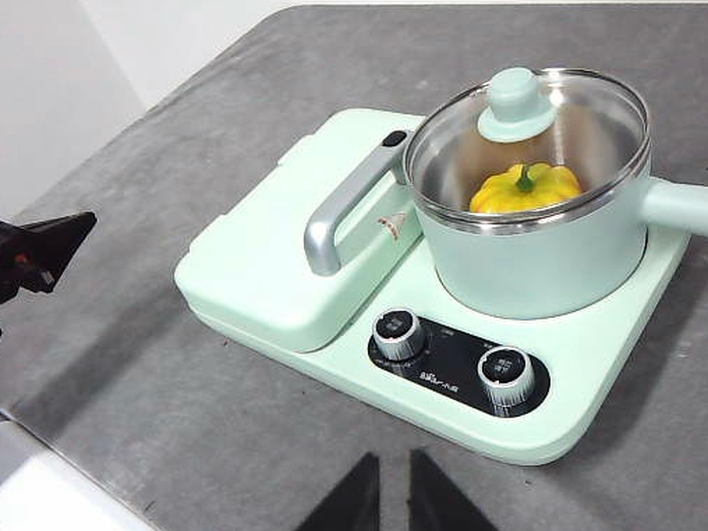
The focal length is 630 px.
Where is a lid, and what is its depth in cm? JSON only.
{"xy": [577, 119], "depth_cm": 43.2}
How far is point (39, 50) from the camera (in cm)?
135.2
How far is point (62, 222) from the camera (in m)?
0.53
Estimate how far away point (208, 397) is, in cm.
54.2
